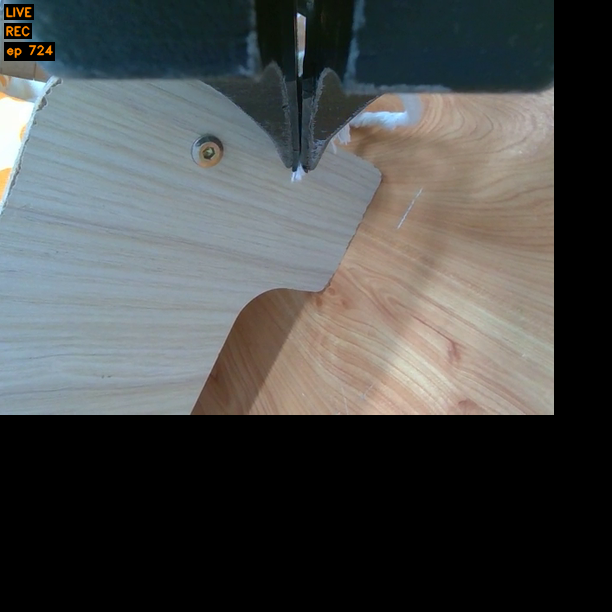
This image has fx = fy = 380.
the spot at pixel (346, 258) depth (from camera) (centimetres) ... 20.0
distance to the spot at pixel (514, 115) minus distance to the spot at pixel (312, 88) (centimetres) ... 7.3
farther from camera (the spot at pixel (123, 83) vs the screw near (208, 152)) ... screw near (208, 152)
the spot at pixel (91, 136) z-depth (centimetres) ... 11.7
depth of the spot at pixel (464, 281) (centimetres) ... 15.0
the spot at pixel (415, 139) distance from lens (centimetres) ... 18.4
